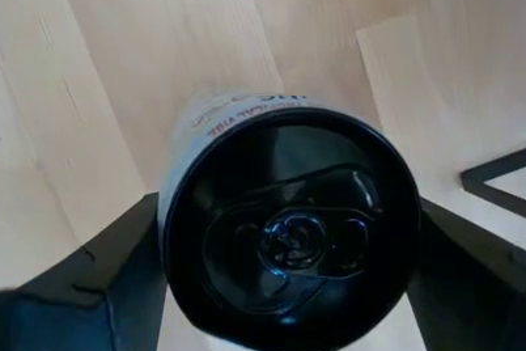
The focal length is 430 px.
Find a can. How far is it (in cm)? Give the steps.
Position in the image: (291, 201)
Opposite edges: (160, 196), (416, 256)
Span in the image = sqrt((416 - 160)^2 + (256 - 196)^2) = 263 px
Real span: about 5.6 cm
Depth = focal length * real span / span in the image = 430 * 5.6 / 263 = 9.2 cm
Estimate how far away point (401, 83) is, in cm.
23.8
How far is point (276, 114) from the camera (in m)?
0.08
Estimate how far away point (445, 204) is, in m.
0.25
